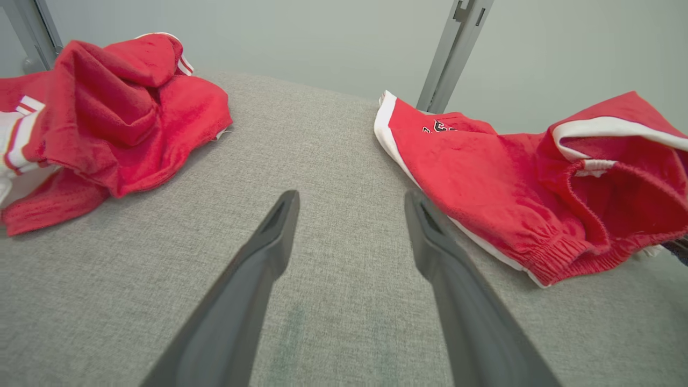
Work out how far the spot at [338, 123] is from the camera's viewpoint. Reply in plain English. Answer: About 30.6 cm from the camera.
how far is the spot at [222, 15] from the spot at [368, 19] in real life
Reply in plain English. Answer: About 33.2 cm, straight-line.
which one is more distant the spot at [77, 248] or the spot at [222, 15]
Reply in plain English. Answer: The spot at [222, 15] sits farther back.
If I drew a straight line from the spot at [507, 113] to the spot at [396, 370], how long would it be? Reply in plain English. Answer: They're about 72.7 cm apart.
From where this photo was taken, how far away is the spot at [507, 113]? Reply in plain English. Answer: 67.6 cm from the camera.
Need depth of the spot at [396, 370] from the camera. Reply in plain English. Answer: 13.8 cm.
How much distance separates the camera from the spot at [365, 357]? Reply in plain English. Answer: Around 14.0 cm.
